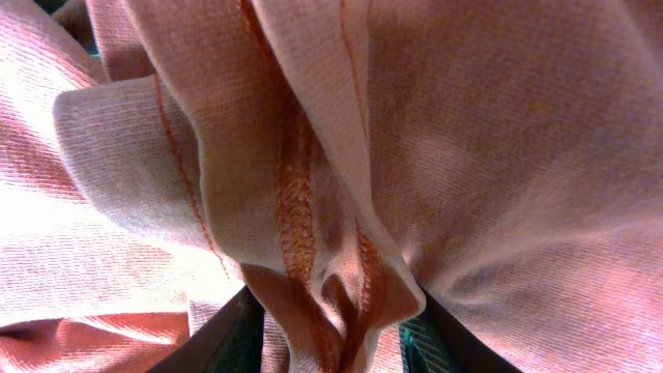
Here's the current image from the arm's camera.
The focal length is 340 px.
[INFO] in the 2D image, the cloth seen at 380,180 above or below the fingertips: Above.
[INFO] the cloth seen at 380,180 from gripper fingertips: 4.2 centimeters.
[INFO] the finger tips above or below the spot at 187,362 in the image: Above.
